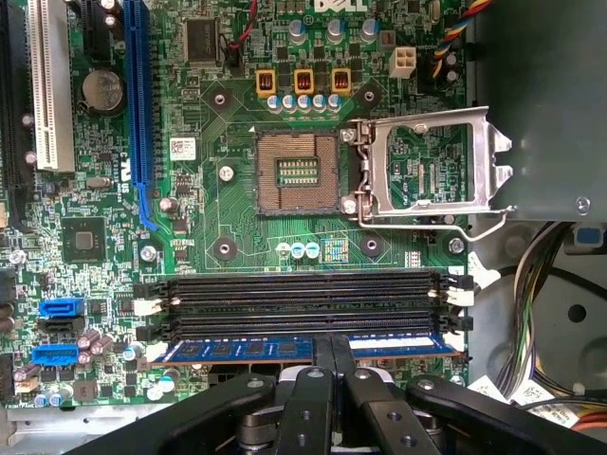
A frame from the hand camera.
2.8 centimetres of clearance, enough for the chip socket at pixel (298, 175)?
No.

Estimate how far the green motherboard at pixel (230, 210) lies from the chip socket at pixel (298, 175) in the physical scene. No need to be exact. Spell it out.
Four centimetres.

